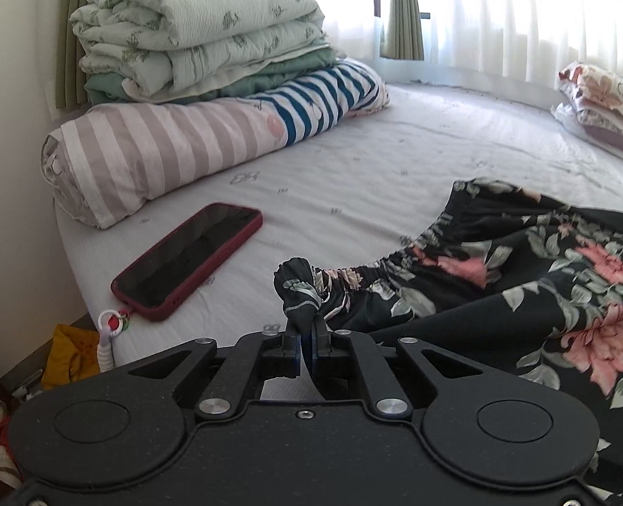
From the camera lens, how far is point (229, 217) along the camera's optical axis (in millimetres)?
312

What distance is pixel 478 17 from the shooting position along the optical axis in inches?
39.38

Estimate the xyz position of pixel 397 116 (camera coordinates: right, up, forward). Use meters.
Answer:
(0.224, 0.348, 0.700)

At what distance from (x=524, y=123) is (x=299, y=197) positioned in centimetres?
90.8

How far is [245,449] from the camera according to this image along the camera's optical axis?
0.047 m

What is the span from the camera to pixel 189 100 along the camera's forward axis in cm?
41.4

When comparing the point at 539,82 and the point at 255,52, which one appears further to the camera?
the point at 539,82

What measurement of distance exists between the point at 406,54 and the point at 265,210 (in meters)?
1.452

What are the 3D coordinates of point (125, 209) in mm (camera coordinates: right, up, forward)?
(-242, 55, 338)

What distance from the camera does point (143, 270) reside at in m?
0.247

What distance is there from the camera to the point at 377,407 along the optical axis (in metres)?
0.059

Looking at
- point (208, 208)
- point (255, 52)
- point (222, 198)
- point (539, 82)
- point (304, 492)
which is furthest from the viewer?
point (539, 82)

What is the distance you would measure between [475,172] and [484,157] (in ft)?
0.309

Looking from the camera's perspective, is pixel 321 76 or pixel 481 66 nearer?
pixel 321 76

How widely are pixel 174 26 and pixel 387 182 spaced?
1.144 ft

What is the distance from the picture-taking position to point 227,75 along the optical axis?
43.2cm

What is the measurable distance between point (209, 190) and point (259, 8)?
0.320 m

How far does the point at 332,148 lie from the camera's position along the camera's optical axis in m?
0.504

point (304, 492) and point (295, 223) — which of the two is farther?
point (295, 223)

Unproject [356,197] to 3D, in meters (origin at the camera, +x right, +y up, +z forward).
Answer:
(0.053, 0.065, 0.348)

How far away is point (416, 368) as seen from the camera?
78 millimetres

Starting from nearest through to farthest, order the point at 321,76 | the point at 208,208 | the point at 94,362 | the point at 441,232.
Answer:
1. the point at 441,232
2. the point at 208,208
3. the point at 321,76
4. the point at 94,362

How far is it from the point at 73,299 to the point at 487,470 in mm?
1000
